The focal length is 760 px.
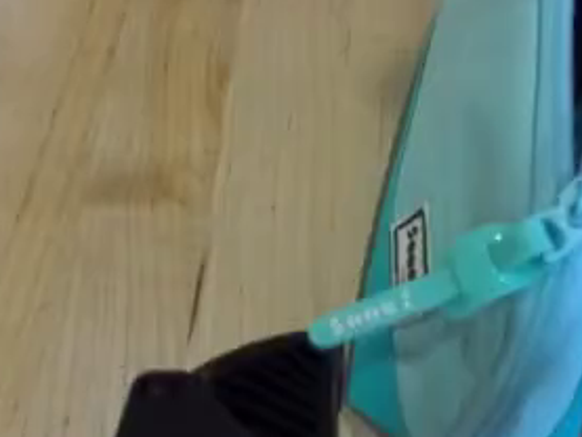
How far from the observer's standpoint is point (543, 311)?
18.6 cm

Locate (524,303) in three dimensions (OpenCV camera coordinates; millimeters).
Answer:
(60, 22, 193)

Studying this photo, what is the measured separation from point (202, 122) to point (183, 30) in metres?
0.05

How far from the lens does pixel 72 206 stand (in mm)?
281

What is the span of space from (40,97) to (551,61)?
192 mm

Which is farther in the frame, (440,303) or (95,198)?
(95,198)

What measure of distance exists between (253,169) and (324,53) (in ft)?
0.21

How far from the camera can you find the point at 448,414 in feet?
0.66

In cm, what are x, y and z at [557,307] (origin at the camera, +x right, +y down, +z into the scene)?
(6.8, 2.2, 18.8)

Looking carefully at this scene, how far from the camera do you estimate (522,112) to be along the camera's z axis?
0.667ft

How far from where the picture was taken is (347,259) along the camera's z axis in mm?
275

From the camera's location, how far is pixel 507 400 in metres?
0.19

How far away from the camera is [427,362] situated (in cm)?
21.1

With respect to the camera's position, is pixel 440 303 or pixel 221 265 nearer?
pixel 440 303

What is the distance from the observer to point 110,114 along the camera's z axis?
30.1cm

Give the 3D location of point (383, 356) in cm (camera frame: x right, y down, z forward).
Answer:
(2.9, 4.3, 23.3)

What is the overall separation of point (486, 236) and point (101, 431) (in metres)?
0.14

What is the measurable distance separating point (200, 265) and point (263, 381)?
0.412 feet

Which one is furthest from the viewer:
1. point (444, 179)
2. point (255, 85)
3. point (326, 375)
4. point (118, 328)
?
point (255, 85)

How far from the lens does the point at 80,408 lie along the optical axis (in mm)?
246

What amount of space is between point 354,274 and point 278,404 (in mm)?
135

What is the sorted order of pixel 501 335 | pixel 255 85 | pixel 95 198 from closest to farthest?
pixel 501 335 → pixel 95 198 → pixel 255 85
